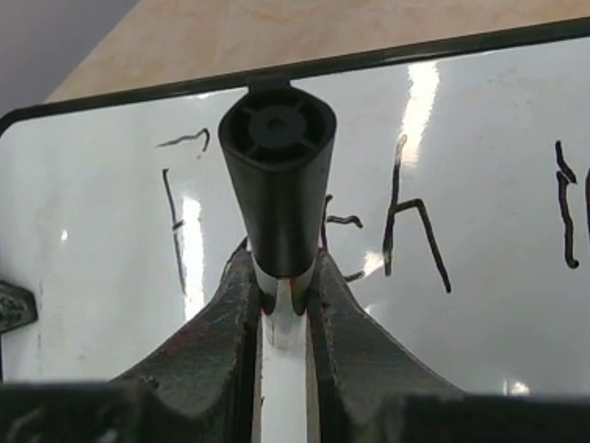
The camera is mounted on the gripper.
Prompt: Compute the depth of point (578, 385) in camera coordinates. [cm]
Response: 18.1 centimeters

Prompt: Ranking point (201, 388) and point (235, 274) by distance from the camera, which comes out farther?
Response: Point (235, 274)

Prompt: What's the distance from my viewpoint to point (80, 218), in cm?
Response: 26.5 centimeters

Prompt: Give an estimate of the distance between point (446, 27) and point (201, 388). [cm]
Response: 44.5 centimeters

